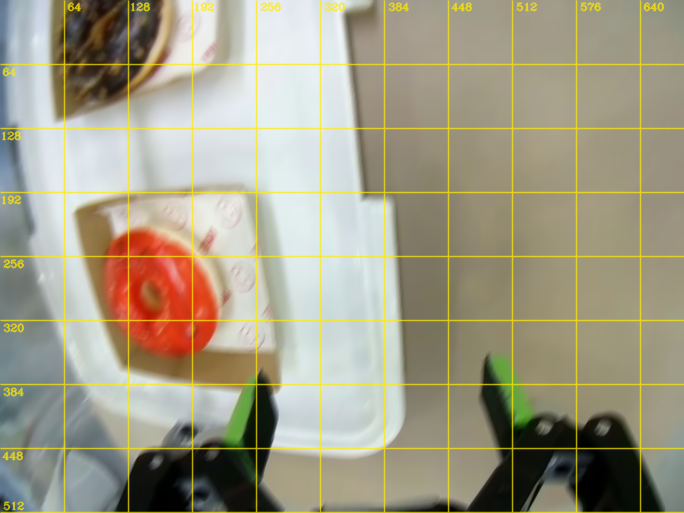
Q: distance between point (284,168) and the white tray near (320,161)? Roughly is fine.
2 centimeters
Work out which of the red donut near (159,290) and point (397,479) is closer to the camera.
The red donut near (159,290)
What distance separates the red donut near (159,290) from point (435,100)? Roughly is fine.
19 centimeters
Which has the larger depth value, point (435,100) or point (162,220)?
Point (162,220)
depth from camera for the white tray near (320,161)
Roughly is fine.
20 centimeters
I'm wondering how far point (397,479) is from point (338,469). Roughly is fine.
5 centimeters
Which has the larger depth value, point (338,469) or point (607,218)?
Point (338,469)
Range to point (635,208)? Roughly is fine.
18 centimeters
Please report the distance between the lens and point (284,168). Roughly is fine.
21 centimeters
